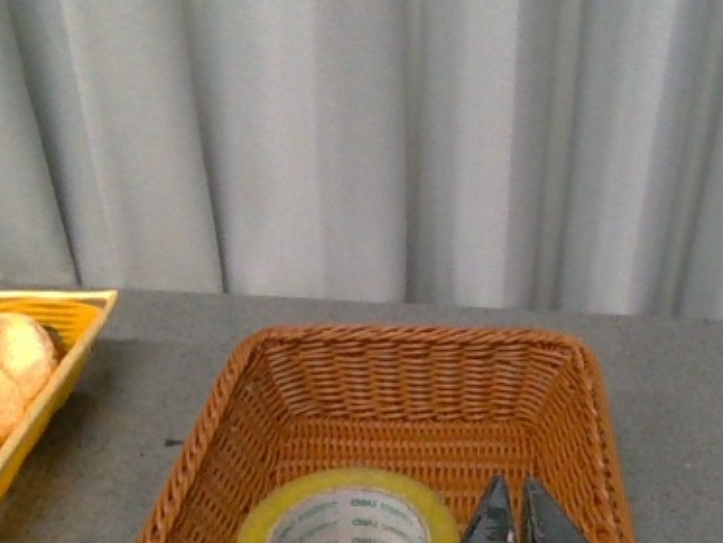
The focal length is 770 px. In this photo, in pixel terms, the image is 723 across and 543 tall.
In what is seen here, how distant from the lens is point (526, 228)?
2.248 feet

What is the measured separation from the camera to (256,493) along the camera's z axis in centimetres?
47.2

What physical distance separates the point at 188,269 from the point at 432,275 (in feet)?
0.74

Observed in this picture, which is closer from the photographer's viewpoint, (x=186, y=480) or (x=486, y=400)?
(x=186, y=480)

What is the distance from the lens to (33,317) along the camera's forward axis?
0.61m

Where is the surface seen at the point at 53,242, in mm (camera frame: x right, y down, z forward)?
(-285, -26, 744)

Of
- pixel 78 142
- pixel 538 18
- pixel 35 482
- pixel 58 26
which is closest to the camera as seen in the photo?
pixel 35 482

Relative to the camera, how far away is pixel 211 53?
655mm

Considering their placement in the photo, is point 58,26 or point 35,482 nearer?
point 35,482

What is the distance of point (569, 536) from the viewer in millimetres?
82

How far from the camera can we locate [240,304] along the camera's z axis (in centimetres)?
72.6

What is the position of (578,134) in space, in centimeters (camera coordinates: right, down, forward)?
(18.8, -11.8, 66.0)

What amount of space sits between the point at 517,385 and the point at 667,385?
5.62 inches

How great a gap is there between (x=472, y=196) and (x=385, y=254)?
0.316 feet

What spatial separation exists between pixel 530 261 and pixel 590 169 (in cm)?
9.9

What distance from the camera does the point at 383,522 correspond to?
411 millimetres

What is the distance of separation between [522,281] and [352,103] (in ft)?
0.74

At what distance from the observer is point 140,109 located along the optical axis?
0.65 m

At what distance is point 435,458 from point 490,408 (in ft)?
0.20

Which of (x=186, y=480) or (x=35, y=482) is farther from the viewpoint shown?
(x=35, y=482)

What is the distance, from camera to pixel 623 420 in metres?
0.55

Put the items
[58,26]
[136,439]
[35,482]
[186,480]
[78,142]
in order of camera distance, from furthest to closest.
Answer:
1. [78,142]
2. [58,26]
3. [136,439]
4. [35,482]
5. [186,480]

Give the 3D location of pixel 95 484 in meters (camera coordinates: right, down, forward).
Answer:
(-0.174, 0.141, 0.514)
